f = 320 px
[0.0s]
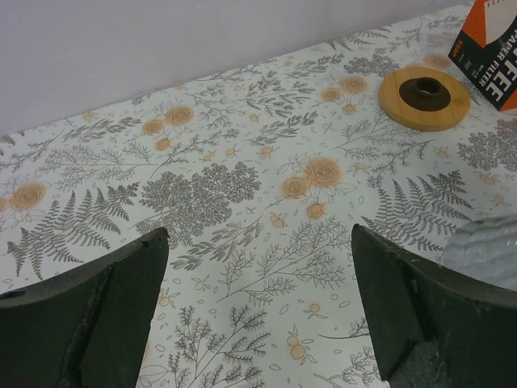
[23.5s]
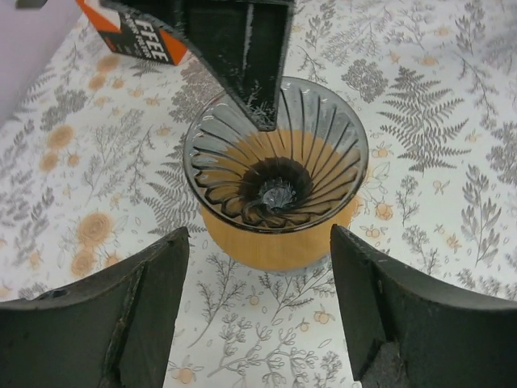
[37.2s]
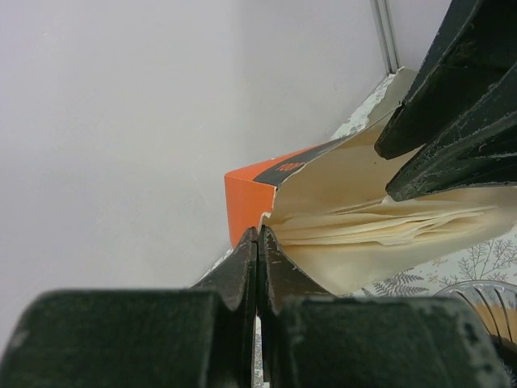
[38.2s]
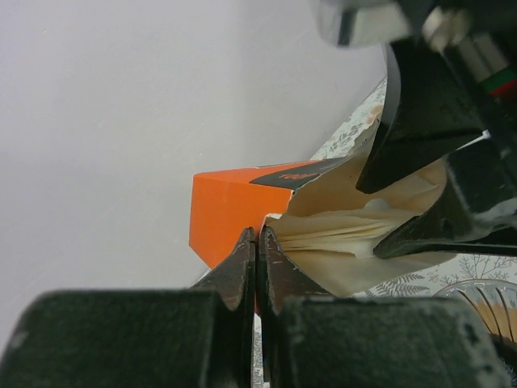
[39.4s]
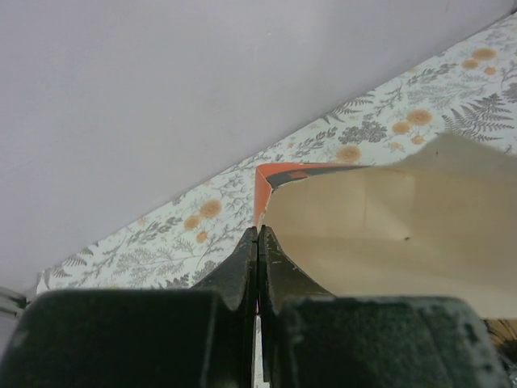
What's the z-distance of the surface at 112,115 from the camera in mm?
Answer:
452 millimetres
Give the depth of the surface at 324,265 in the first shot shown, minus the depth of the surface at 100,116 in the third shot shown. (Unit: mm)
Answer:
-139 millimetres
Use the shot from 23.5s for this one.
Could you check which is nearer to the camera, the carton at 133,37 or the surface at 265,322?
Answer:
the surface at 265,322
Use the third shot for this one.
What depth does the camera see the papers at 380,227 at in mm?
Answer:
170 millimetres
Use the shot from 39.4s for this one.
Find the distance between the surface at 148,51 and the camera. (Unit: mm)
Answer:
419 millimetres
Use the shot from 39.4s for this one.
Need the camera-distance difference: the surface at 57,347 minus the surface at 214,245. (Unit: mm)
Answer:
-486 millimetres
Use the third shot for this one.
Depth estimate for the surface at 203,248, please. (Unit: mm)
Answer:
640 millimetres
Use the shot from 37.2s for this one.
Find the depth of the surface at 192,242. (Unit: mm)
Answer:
619 millimetres
